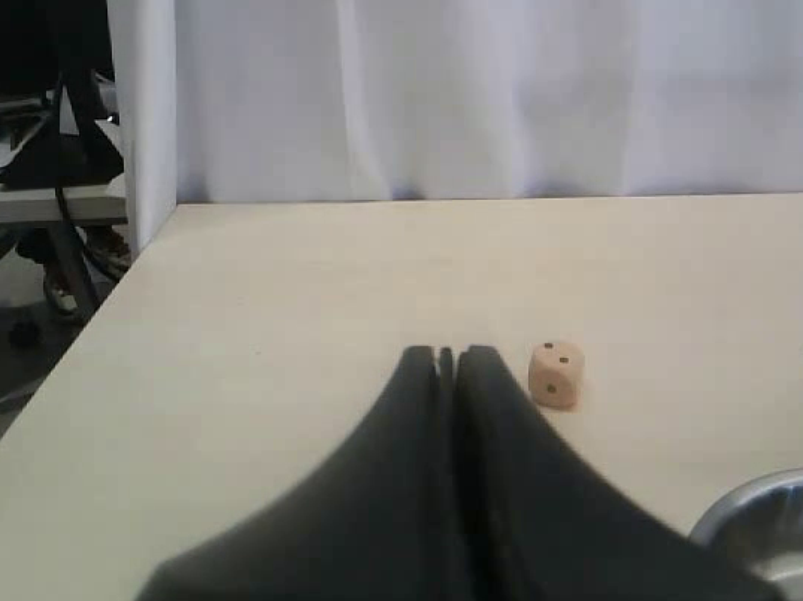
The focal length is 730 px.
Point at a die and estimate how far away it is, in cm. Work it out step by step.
Location: (554, 375)
Opposite edges: (551, 408), (559, 343)
Span in pixels = √((559 − 551)² + (408 − 343)²) = 65 px
True span ≈ 3.8 cm
Depth = focal length × true span ÷ span in pixels = 730 × 3.8 ÷ 65 = 42.7 cm
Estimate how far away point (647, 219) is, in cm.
65.1
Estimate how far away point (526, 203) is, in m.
0.687
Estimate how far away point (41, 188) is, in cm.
74.9
